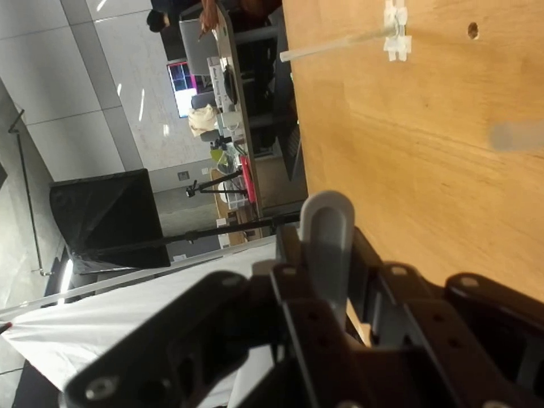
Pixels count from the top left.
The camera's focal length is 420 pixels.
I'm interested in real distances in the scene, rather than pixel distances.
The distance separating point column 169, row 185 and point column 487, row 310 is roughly 5.7 metres.
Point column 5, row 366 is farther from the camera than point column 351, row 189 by 2.8 metres.
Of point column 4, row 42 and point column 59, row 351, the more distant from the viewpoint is point column 4, row 42.
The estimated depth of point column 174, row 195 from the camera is 5.5 metres.
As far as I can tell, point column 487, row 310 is 0.1 metres from the camera.
